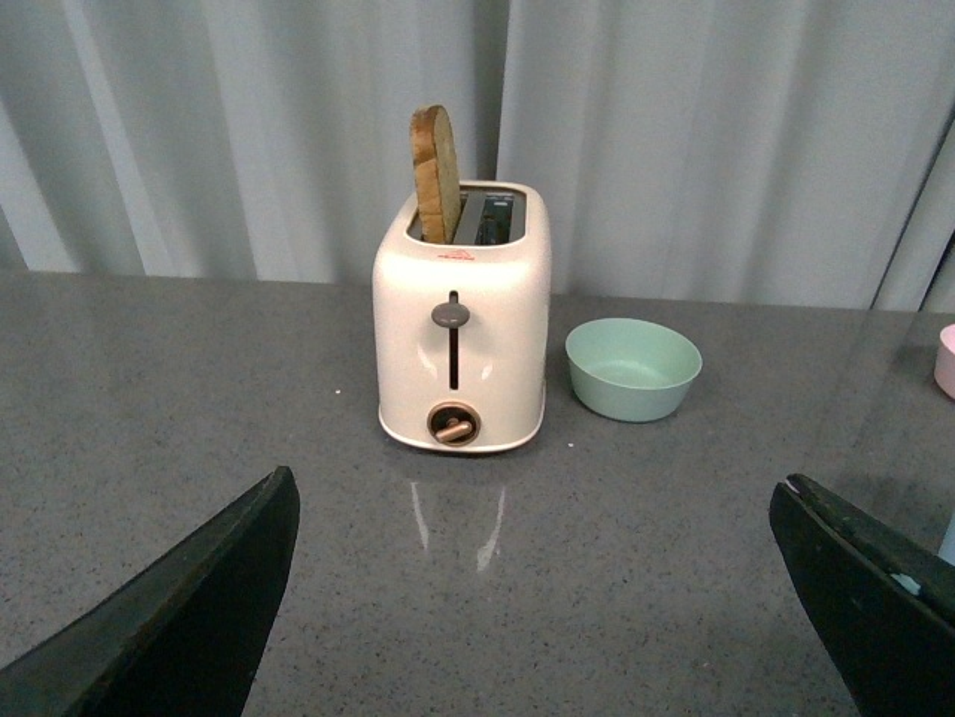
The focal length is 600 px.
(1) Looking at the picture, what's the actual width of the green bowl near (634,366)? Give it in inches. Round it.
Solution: Around 4 in, I'd say.
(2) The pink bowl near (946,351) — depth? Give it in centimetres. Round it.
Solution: It's roughly 56 cm from the lens.
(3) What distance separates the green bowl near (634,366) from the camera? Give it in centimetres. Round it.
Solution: I'd say 58 cm.
